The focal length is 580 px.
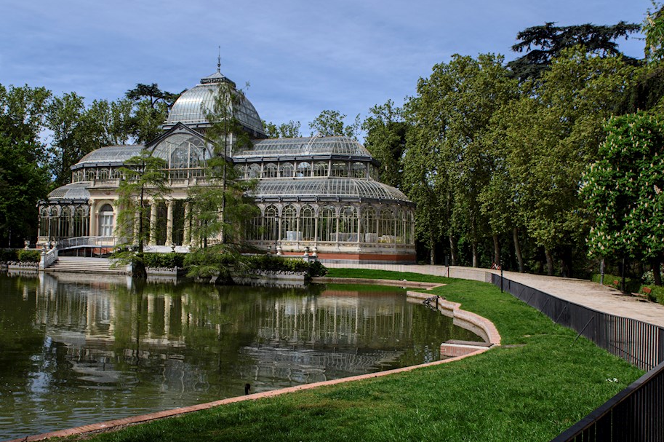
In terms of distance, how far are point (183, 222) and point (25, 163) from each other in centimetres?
1833

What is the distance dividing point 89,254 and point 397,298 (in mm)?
31837

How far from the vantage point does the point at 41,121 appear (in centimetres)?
5663

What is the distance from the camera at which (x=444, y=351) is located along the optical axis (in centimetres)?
1259

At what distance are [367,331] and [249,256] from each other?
61.5ft

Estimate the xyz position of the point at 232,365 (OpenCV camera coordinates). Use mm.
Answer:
(-1950, 2816, 11101)

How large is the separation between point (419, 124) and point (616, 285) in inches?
754

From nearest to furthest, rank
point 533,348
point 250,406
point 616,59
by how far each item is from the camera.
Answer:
point 250,406
point 533,348
point 616,59

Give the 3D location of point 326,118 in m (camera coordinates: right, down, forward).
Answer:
(-0.68, -11.19, 63.69)

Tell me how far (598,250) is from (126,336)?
1866cm

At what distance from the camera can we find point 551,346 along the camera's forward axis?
11390mm

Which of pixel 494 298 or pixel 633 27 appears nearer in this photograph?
pixel 494 298

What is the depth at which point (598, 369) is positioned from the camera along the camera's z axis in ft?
29.7

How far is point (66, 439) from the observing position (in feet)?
19.4

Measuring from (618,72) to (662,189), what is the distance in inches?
396

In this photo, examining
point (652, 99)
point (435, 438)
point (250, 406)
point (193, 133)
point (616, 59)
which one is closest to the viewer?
point (435, 438)

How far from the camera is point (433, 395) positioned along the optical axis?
740cm

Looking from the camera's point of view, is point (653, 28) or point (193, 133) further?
point (193, 133)

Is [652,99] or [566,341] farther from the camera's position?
[652,99]

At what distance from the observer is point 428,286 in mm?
29688

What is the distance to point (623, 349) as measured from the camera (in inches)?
408

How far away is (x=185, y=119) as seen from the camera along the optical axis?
5205 centimetres

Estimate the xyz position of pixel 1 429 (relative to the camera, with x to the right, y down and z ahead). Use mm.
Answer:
(-4122, 2599, 6914)
